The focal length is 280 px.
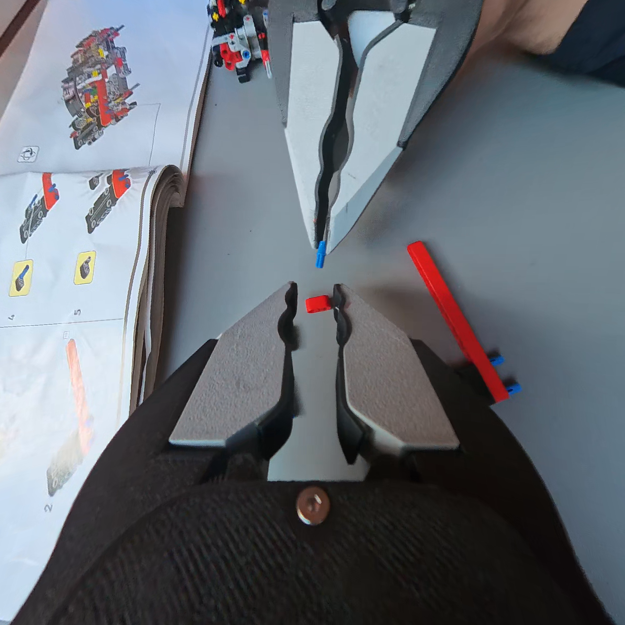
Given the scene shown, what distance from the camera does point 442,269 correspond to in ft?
0.574

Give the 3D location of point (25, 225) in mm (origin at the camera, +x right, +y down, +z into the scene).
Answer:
(-202, -61, 198)

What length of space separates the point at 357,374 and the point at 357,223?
0.137 metres

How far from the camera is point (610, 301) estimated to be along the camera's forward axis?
15.7 cm

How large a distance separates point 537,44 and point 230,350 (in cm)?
26.5

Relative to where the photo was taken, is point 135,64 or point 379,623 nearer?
point 379,623

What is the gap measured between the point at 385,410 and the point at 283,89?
0.154 metres

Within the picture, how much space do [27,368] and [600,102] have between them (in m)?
0.425

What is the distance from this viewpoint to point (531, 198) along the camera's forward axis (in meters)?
0.180

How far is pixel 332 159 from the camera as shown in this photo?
152 mm

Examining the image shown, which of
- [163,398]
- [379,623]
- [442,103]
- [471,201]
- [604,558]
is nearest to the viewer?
[379,623]

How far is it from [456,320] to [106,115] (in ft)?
1.073

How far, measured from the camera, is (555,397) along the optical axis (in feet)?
0.485

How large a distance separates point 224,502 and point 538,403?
0.170 m

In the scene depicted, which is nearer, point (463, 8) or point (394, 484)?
point (394, 484)

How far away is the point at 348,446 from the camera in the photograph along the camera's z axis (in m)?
0.077

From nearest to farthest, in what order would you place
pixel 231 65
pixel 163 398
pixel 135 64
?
pixel 163 398, pixel 231 65, pixel 135 64

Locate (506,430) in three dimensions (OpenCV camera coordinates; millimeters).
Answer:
(47, 28, 66)

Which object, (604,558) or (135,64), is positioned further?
(135,64)

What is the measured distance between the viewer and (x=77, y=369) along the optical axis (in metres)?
0.167

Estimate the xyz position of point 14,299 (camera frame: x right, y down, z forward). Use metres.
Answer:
(-0.198, -0.009, 0.188)

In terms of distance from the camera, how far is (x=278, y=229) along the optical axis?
0.198 metres

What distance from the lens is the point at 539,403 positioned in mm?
148
